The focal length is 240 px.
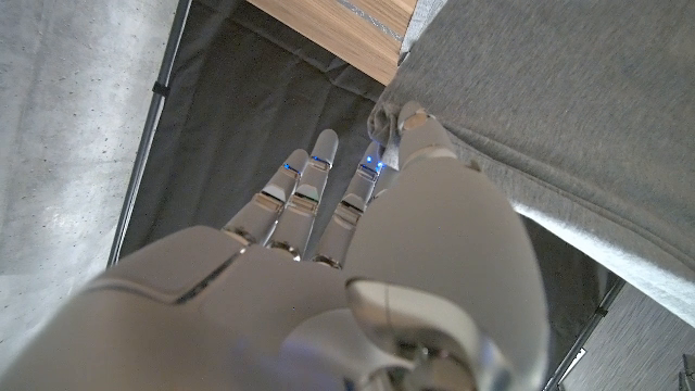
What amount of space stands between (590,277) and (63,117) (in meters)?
1.552

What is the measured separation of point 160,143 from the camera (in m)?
0.630

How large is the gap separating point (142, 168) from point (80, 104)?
6.57 inches

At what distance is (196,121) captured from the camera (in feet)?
2.049

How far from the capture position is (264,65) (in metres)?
0.607

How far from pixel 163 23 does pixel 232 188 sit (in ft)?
1.305

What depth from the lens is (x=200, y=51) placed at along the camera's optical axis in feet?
1.942

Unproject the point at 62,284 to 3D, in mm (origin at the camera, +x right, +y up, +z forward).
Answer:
(-797, -216, 683)

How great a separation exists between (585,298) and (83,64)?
1.563 meters

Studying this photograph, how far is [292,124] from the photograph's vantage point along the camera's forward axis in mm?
640

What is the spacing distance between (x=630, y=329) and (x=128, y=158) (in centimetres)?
247.2

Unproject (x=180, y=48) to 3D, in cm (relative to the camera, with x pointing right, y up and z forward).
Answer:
(-39.7, 34.6, 58.8)

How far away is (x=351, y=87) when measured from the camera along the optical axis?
0.629 metres

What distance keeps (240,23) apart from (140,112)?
336 millimetres

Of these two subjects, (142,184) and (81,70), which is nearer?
(81,70)

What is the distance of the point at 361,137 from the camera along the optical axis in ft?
2.157

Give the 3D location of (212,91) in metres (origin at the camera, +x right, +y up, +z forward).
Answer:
(-0.333, 0.258, 0.612)

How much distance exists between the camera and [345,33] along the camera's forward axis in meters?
0.478

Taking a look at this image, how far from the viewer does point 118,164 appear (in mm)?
659
